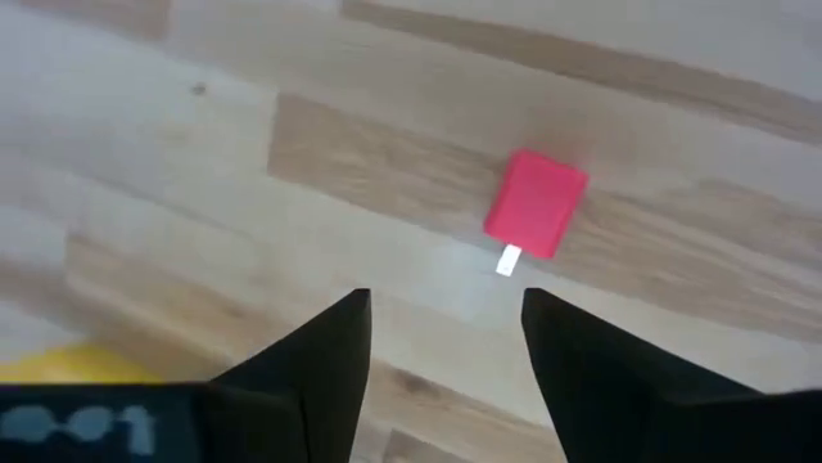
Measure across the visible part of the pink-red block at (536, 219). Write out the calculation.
Physical size ≈ 3.2 cm
Edge pixels: (493, 202), (563, 231)
Size in pixels = √((563 − 493)² + (231 − 202)²) = 76 px
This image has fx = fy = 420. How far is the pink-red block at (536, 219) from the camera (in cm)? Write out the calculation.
Distance from the camera = focal length × physical size / size in pixels = 420 × 3.2 / 76 = 17.7 cm
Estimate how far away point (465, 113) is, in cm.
20.5
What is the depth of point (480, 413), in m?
0.243
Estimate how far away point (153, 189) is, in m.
0.264
